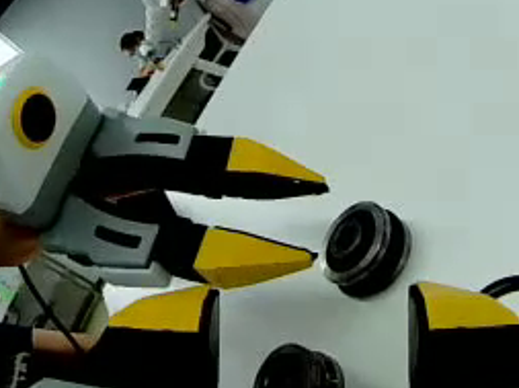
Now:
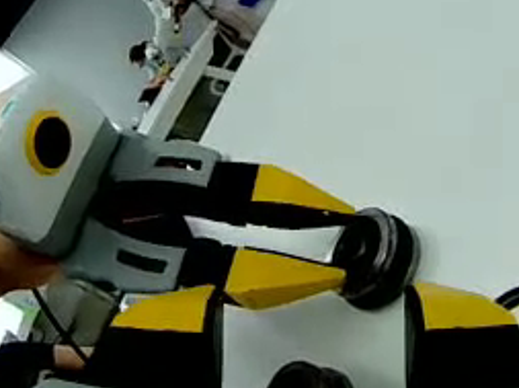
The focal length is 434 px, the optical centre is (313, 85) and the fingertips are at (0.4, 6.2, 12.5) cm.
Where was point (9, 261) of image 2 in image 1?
out of view
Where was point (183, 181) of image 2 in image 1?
[161, 155]
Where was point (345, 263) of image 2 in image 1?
[341, 254]
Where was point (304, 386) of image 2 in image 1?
[297, 369]
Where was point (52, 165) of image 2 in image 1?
[37, 139]
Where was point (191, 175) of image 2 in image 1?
[169, 149]
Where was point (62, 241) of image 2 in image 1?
[44, 214]
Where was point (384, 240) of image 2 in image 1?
[378, 233]
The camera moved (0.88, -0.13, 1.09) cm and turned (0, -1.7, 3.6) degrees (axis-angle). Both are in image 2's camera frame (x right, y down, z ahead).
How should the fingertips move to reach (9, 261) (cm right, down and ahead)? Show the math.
Match in image 1: out of view, so can't triangulate
Depth by eye ≈ 17.3 cm
Right of the camera ≈ -16.0 cm
Down from the camera ≈ 9.3 cm
From the fingertips = (right, down, depth) − fingertips = (-16.0, 9.3, 17.3) − (0.4, 6.2, 12.5) = (-16.4, 3.1, 4.8) cm
Between the fingers? no
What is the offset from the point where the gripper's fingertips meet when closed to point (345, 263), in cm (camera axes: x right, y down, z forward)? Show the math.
Match in image 1: (341, 254)
Lens distortion: large, but it mostly cancels out here
Without the rotation = (341, 254) rotated by (0, 1.7, -3.6) degrees = (365, 252)
Parallax in x = 365 − 345 = 20 px
Pixels from centre = 365 − 313 = 52 px
Depth = (focal length × move right − pixels from centre × move ahead) / parallax = (434 × 0.88 − 52 × 1.09) / 20 = (381.92 − 56.68) / 20 = 325.24 / 20 = 16.3 cm
Right of the camera ≈ 1.3 cm
Down from the camera ≈ 7.1 cm
From the fingertips = (right, down, depth) − fingertips = (1.3, 7.1, 16.3) − (0.4, 6.2, 12.5) = (0.9, 0.9, 3.8) cm
Between the fingers? no
